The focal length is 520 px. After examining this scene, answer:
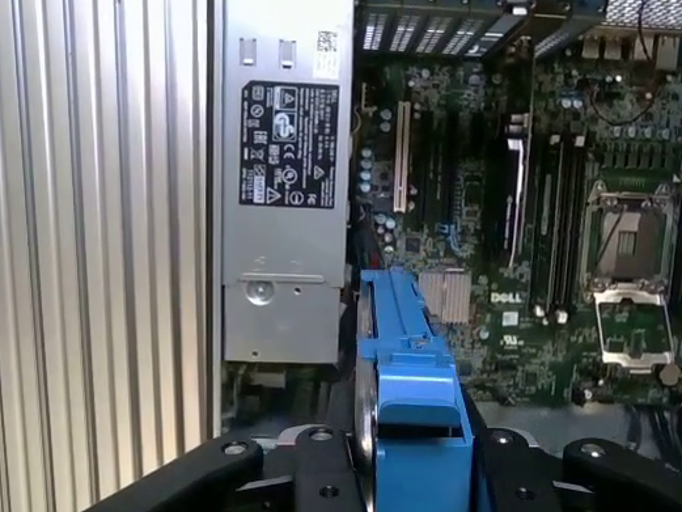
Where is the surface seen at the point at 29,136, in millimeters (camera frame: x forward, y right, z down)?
(441, -261, -100)

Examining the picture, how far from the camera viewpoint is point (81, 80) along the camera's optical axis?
43.1cm

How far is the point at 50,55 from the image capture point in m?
0.430

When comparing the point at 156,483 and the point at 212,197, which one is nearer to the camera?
the point at 156,483

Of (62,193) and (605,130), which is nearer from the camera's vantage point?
(605,130)

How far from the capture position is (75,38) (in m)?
0.428

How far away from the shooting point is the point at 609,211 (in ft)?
1.380

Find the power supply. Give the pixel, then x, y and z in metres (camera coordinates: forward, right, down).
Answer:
(280, 159), at (0.272, -0.031, -0.051)

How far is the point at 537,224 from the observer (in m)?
0.421

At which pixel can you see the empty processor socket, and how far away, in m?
(628, 244), 0.426 m

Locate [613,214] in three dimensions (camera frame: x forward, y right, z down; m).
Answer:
(0.421, 0.228, -0.035)

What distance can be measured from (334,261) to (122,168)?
0.256 meters

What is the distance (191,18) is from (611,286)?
41.4 centimetres

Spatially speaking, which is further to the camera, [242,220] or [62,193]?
[62,193]

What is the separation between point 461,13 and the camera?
0.304 meters

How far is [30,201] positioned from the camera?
44.8cm

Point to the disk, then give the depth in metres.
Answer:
(416, 396), 0.117 metres

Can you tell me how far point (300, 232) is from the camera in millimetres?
278

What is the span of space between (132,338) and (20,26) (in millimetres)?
272

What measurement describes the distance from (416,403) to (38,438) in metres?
0.476
